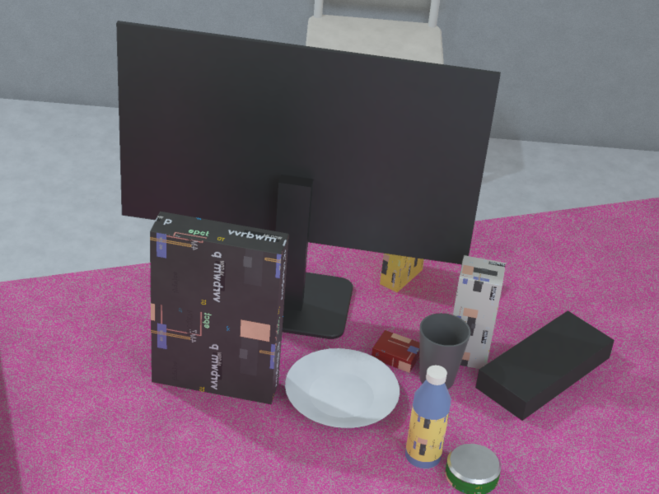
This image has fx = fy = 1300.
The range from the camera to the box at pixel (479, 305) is 2.2 m.
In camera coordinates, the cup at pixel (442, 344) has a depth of 2.2 m.
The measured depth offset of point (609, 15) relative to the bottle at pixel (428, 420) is 2.3 m.
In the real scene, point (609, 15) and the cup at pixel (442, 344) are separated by 2.4 m, point to point.
